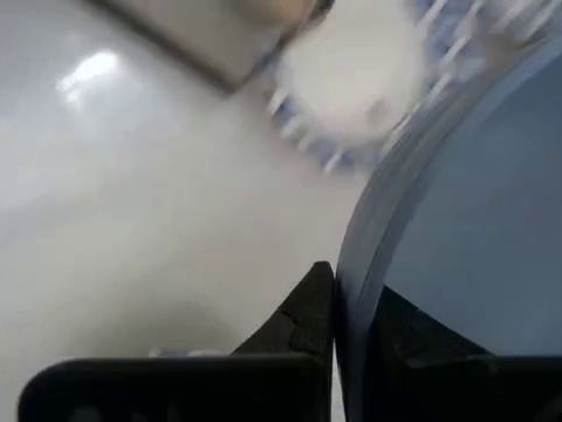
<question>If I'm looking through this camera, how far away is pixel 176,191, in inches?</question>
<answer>12.0</answer>
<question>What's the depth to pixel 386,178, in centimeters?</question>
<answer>9.0</answer>
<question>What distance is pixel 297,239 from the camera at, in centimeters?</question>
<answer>34.5</answer>
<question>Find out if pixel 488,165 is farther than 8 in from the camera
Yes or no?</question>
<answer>No</answer>
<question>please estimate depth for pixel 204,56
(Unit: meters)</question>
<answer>0.293</answer>
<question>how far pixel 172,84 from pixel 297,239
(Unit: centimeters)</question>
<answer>16.5</answer>
